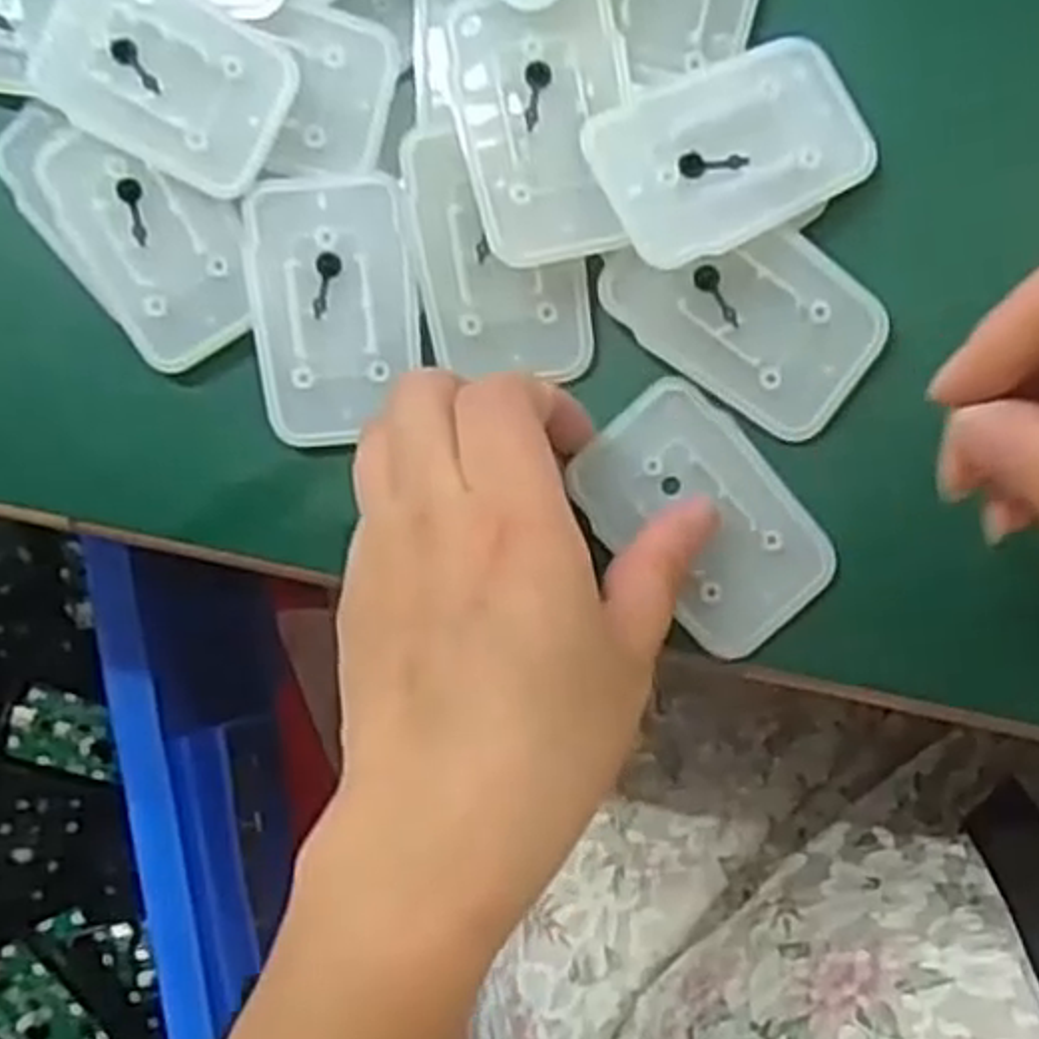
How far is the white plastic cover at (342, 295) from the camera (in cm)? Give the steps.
Opposite edges: (316, 177), (351, 445)
True span ~ 7.2 cm
Apparent span = sqrt((351 - 316)**2 + (445 - 177)**2) = 270 px
Focal length ~ 1240 px
Depth = focal length * true span / apparent span = 1240 * 7.2 / 270 = 33.1 cm
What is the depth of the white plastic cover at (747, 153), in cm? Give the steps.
Opposite edges: (610, 206), (850, 96)
True span ~ 6.6 cm
Apparent span = sqrt((850 - 610)**2 + (206 - 96)**2) = 264 px
Depth = focal length * true span / apparent span = 1240 * 6.6 / 264 = 31.0 cm
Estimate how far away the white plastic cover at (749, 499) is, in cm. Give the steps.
Opposite edges: (613, 419), (793, 619)
True span ~ 7.1 cm
Apparent span = sqrt((793 - 613)**2 + (619 - 419)**2) = 269 px
Depth = focal length * true span / apparent span = 1240 * 7.1 / 269 = 32.7 cm
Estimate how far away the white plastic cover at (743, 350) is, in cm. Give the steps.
Opposite edges: (608, 256), (837, 414)
True span ~ 7.1 cm
Apparent span = sqrt((837 - 608)**2 + (414 - 256)**2) = 278 px
Depth = focal length * true span / apparent span = 1240 * 7.1 / 278 = 31.7 cm
